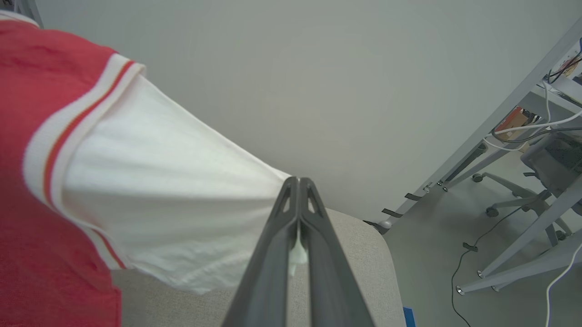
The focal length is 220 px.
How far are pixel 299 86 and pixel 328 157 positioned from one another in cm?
20.2

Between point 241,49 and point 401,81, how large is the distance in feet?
1.102

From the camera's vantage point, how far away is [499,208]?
4.458 feet

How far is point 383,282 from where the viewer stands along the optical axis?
1.424ft

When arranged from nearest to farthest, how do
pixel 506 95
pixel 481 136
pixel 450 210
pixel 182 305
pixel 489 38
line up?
pixel 182 305 → pixel 489 38 → pixel 506 95 → pixel 481 136 → pixel 450 210

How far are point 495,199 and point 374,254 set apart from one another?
1629 mm

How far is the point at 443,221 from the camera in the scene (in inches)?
47.44

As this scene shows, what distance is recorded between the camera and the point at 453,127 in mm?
464

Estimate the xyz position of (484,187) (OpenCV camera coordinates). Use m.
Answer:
(1.411, 0.191, 1.575)

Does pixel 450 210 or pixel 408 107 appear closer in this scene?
pixel 408 107

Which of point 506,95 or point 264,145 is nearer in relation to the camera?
point 506,95

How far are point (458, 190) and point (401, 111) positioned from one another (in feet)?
4.475

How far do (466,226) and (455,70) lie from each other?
3.946 feet

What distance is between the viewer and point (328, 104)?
0.504m

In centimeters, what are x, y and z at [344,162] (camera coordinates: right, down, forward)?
(14.6, 0.3, 59.2)

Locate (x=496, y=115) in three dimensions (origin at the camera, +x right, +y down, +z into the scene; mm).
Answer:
(411, -92, 429)

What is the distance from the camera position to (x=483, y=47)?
367mm

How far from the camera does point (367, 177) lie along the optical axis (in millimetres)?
605

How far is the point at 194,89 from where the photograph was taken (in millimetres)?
567

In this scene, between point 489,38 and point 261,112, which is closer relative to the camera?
point 489,38

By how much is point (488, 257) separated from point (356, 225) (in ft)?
3.562

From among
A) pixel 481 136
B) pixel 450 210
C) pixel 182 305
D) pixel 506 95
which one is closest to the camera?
pixel 182 305

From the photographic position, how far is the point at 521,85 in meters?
0.386
